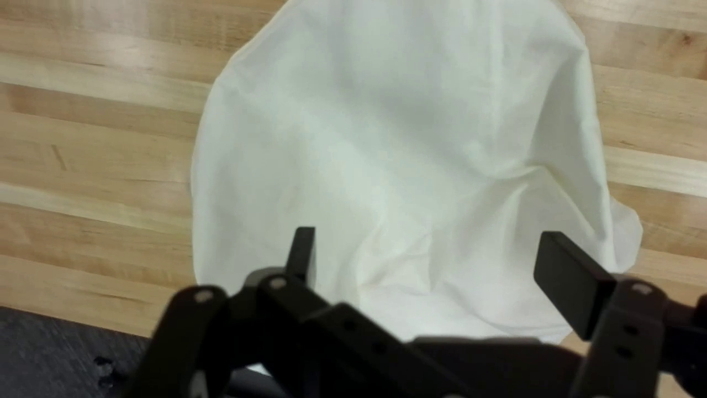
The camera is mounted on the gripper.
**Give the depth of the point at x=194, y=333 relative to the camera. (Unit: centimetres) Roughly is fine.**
9cm

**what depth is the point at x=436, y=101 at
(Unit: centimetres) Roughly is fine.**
23cm

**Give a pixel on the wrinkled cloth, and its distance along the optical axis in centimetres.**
x=397, y=139, 27cm

